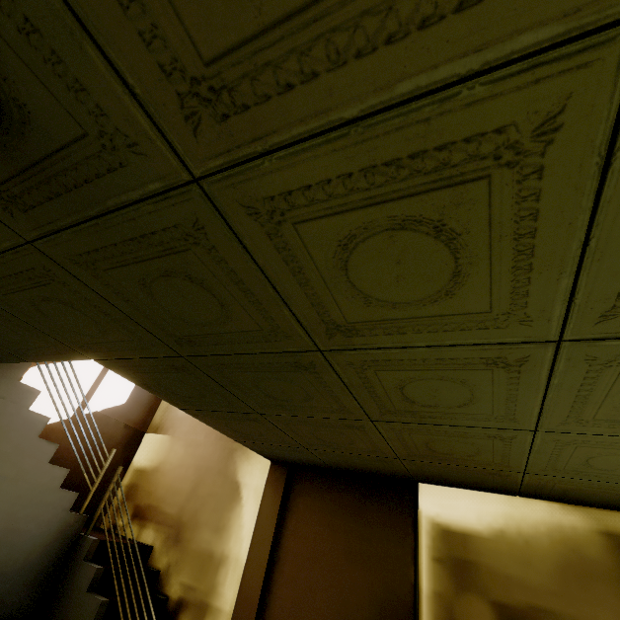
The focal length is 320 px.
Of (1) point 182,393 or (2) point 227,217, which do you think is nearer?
(2) point 227,217

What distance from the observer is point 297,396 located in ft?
7.34

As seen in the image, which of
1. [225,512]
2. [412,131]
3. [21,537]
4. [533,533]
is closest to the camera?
[412,131]

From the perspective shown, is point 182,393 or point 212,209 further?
point 182,393

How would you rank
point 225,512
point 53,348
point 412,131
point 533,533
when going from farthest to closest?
point 225,512 → point 533,533 → point 53,348 → point 412,131

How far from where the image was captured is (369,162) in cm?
81

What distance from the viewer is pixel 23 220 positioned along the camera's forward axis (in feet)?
4.18

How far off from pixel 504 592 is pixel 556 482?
1225 millimetres

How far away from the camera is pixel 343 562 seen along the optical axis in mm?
3518

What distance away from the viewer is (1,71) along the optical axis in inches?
31.8

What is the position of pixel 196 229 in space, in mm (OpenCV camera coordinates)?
(-402, -285, 1118)

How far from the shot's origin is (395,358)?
156 cm

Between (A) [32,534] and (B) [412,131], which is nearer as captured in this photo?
(B) [412,131]

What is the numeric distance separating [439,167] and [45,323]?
2502 millimetres

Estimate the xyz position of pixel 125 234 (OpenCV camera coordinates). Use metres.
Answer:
(-0.71, -0.29, 1.22)

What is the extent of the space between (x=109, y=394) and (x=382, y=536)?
4.78 metres

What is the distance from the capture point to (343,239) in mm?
1023

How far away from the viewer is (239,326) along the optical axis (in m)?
1.61

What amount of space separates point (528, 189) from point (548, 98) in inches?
8.0

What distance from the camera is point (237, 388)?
236 centimetres

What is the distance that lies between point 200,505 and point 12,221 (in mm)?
4636

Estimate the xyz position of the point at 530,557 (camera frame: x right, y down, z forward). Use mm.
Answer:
(2063, 2315, 2971)

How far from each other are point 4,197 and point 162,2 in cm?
104
